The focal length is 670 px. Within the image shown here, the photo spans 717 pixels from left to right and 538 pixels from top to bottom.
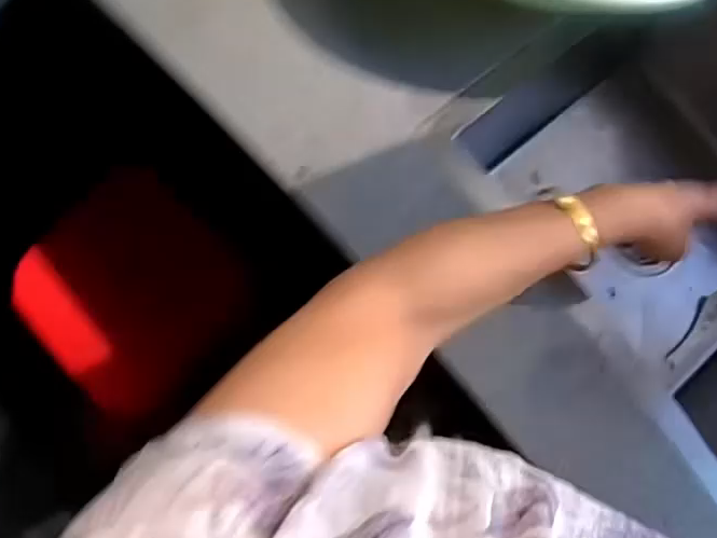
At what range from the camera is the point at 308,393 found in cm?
28.0

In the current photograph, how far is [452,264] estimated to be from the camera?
0.37 metres

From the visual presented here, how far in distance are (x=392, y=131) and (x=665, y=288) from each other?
1.344 feet

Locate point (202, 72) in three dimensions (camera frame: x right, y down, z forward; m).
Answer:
(-0.137, -0.182, 0.575)

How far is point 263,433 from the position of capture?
24.5cm

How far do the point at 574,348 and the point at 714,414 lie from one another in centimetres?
27.7

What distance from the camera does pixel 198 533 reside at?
0.612 feet

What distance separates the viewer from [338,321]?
1.061ft

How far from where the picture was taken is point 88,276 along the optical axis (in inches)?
38.27

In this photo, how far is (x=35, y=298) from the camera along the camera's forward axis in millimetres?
846

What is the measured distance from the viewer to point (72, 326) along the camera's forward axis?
0.83 metres

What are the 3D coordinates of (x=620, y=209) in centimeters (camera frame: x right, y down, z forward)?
(17.7, -4.6, 43.2)

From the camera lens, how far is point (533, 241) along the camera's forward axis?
39.6 cm

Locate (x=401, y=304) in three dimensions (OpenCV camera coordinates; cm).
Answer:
(2.2, 1.8, 34.4)
